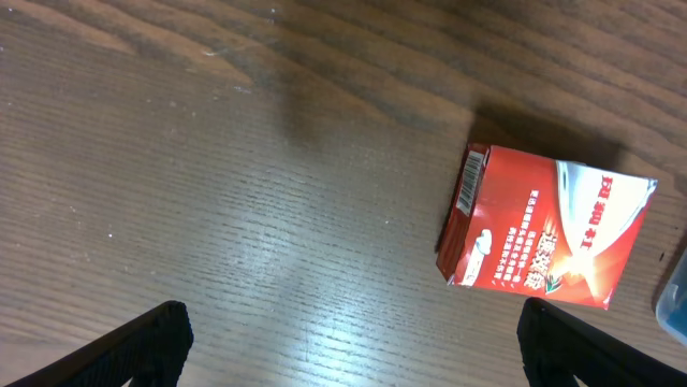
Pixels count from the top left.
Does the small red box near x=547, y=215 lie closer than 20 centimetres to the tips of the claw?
yes
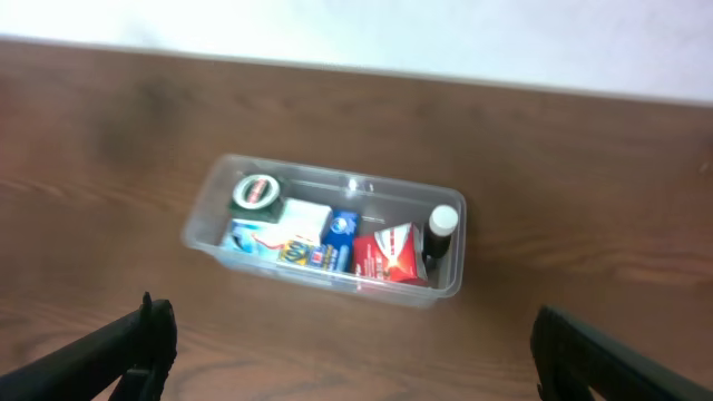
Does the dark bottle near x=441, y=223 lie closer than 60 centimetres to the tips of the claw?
yes
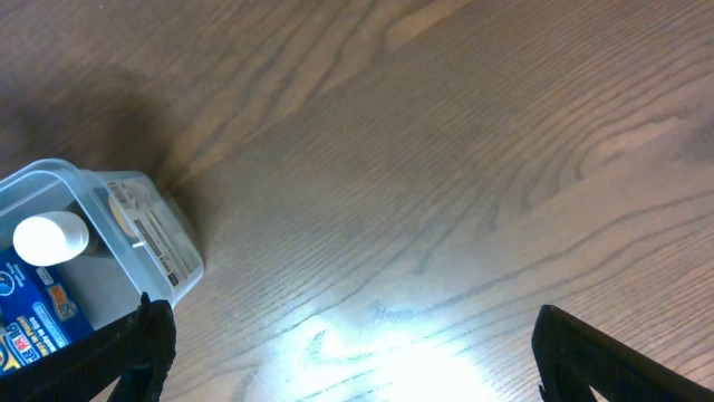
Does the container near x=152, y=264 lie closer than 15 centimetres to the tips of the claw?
no
